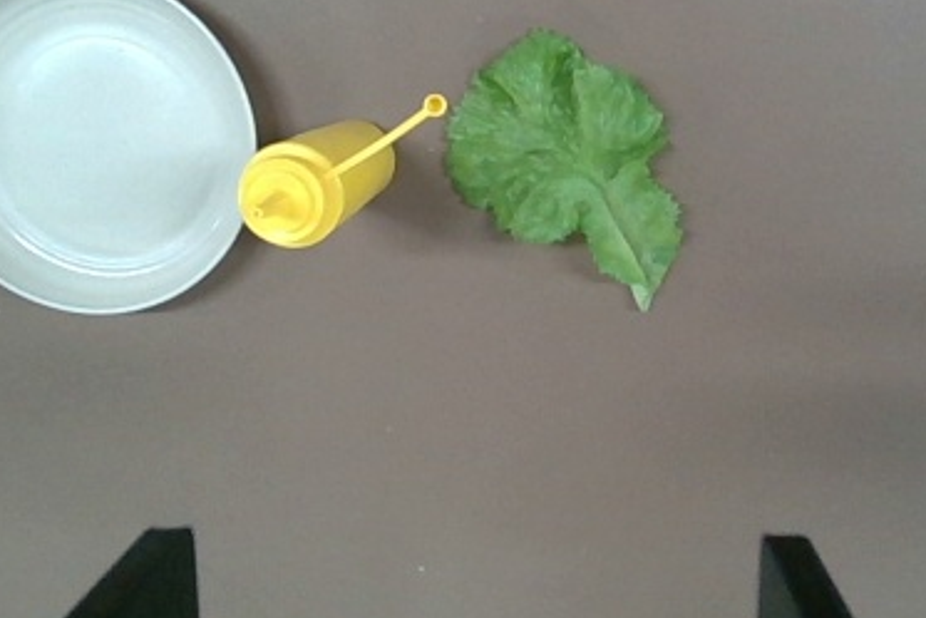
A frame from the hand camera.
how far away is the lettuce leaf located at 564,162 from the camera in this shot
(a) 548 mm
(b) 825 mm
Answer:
(a)
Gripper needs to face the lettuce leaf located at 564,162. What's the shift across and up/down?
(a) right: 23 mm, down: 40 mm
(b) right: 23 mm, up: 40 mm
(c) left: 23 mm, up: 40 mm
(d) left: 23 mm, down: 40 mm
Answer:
(b)
